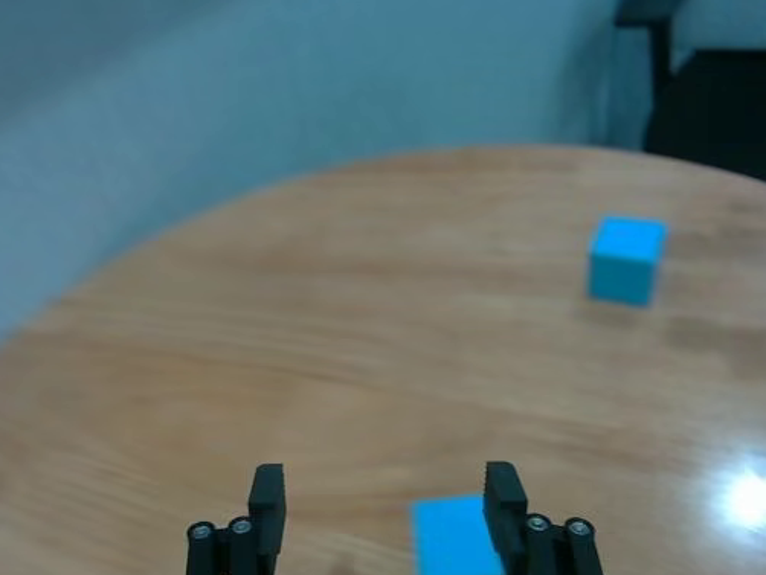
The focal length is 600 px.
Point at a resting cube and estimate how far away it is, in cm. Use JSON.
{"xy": [626, 246], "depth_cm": 28.5}
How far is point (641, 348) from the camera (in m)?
0.279
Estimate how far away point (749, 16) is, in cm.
102.7
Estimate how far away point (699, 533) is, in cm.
21.4
